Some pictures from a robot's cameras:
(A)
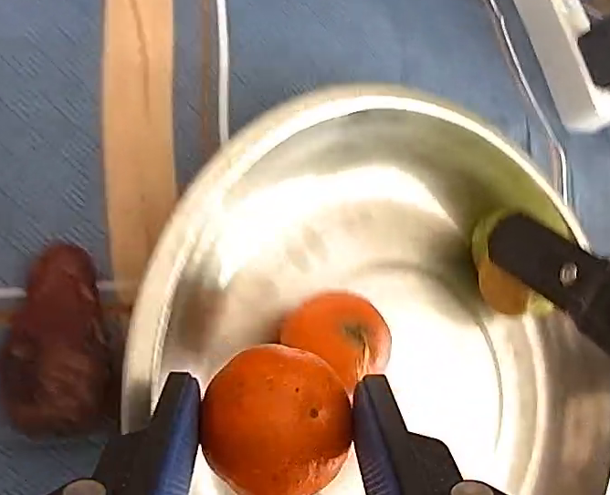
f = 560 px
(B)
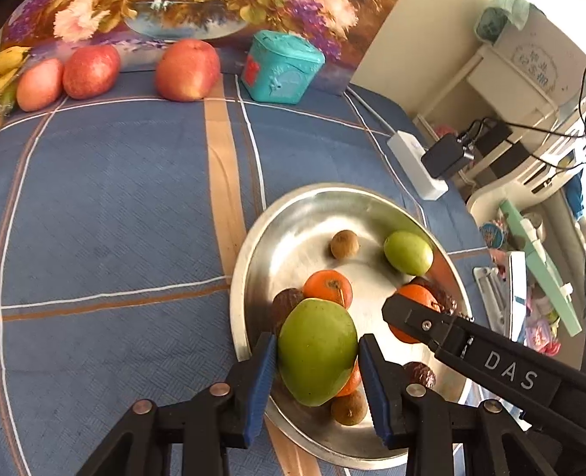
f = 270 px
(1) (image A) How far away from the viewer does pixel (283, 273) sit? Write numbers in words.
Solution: Twenty centimetres
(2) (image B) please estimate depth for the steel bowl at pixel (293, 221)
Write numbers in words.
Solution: Twenty-one centimetres
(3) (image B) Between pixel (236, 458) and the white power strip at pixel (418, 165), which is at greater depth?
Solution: The white power strip at pixel (418, 165)
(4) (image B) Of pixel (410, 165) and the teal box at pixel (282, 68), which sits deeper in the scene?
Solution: Pixel (410, 165)
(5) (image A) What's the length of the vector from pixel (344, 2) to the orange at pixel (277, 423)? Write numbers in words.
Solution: Twenty centimetres
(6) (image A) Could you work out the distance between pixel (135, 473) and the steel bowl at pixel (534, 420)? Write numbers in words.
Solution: Twenty-two centimetres
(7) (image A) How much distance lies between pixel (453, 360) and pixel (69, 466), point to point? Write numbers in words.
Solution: Sixteen centimetres
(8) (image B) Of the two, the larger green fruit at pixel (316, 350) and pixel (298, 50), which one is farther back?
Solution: Pixel (298, 50)
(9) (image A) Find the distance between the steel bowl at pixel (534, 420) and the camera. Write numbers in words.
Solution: Twenty-five centimetres
